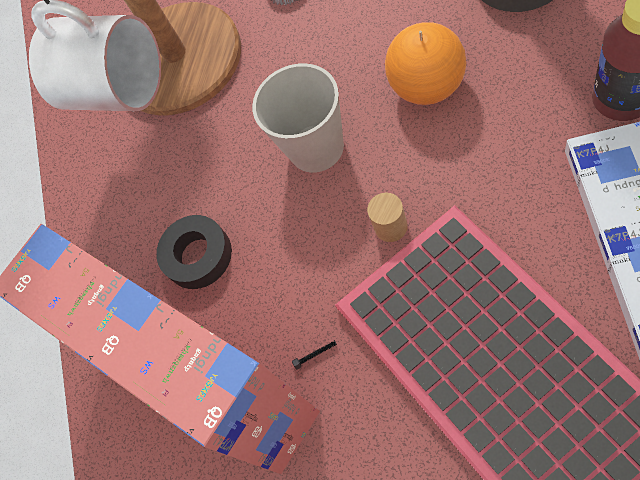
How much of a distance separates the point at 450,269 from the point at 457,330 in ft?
0.165

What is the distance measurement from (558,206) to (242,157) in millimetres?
289

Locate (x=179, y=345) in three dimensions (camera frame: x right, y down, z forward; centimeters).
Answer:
(-8.6, 6.4, 42.3)

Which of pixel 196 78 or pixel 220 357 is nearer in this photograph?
pixel 220 357

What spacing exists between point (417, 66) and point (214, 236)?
228 millimetres

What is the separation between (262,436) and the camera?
18.30 inches

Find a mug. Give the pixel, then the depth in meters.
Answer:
(83, 59), 0.560 meters

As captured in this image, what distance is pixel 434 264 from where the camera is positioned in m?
0.556

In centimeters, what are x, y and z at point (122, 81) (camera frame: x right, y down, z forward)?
(-18.1, -14.5, 63.6)

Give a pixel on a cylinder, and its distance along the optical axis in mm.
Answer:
[387, 217], 562 mm

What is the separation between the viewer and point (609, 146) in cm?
56.0

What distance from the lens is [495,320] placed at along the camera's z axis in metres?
0.530

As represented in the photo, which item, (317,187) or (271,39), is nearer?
(317,187)

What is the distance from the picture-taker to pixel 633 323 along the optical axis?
502mm

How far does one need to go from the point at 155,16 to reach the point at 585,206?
42.4 centimetres

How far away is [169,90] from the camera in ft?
2.292

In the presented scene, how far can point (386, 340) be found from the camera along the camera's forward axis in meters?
0.540

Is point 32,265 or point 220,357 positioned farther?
point 32,265

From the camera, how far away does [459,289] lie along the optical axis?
0.543 m
